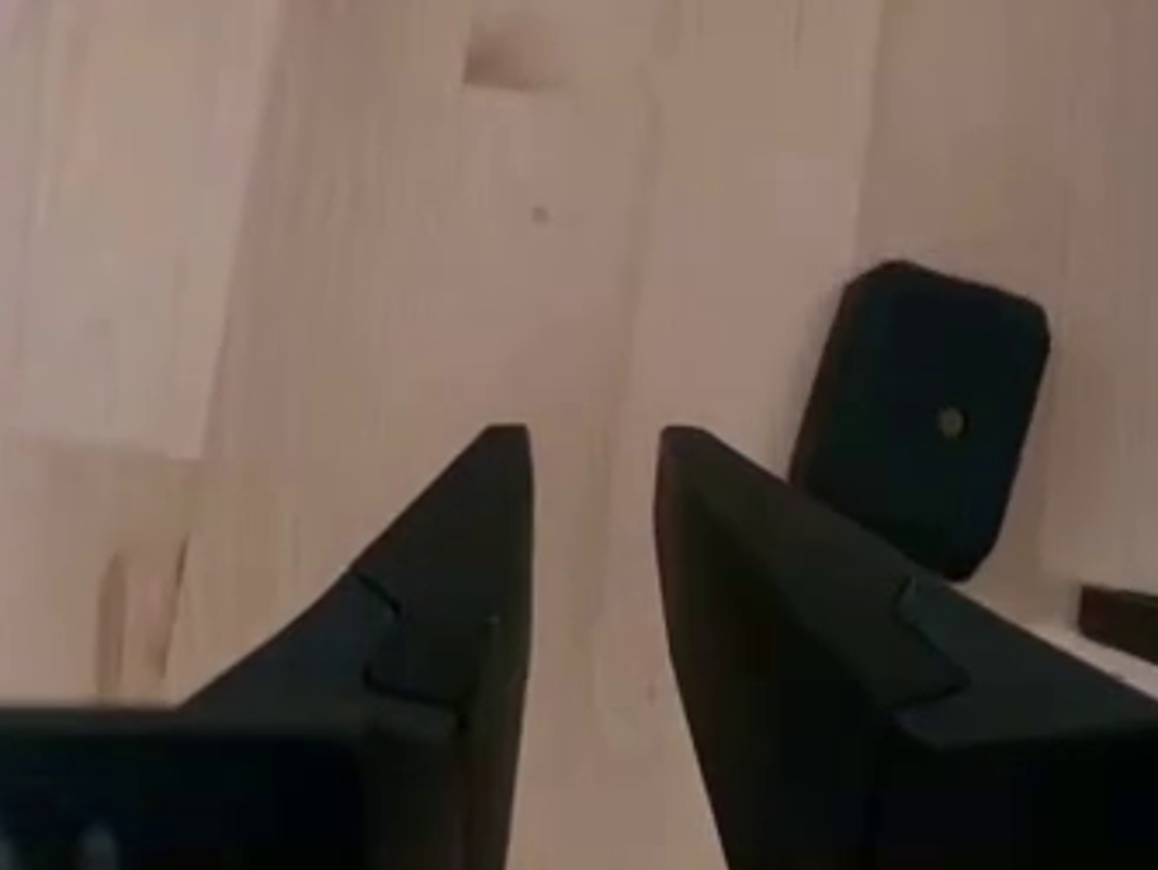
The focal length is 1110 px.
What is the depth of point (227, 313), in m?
0.26
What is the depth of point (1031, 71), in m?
0.26
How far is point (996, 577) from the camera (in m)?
0.25
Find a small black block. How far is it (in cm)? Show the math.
Position in the image: (934, 355)
Edge pixels: (817, 385), (1019, 448)
Size in the image = √((1019 - 817)² + (448 - 385)²) = 212 px
Physical size ≈ 4.2 cm
Distance = focal length × physical size / size in the image = 1110 × 4.2 / 212 = 22.0 cm
